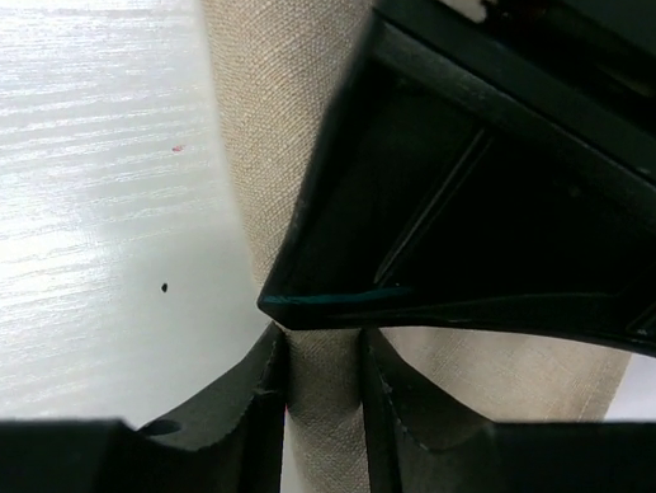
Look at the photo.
<question>Tell me the distance from the viewpoint to the spot at [419, 450]. Reply in plain English.</question>
<answer>Estimated at 0.058 m.</answer>
<question>Ranking the spot at [446, 423] and the spot at [258, 195] by distance from the camera, which comes out farther? Reply in plain English.</question>
<answer>I'd go with the spot at [258, 195].</answer>
<question>Can you tell if the spot at [328, 230] is closer to the camera than the spot at [215, 62]? Write 1 for yes and 0 for no.</question>
<answer>1</answer>
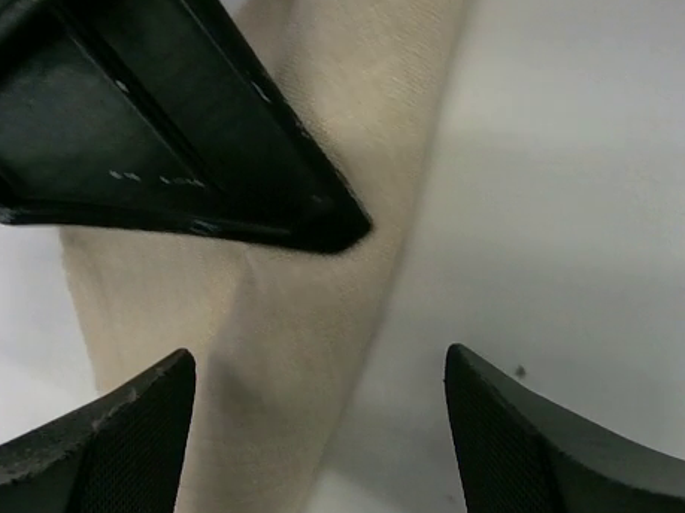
<question>Tell me the distance from the viewpoint to the spot at [515, 66]. Reply in plain English.</question>
<answer>Estimated at 0.150 m.</answer>
<question>Ranking the spot at [673, 137] and the spot at [445, 488] by distance from the camera, which comes out farther? Reply in plain English.</question>
<answer>I'd go with the spot at [445, 488].</answer>
<question>Can you tell if the spot at [400, 233] is closer to the camera than the spot at [264, 17]? Write 1 for yes and 0 for no.</question>
<answer>1</answer>
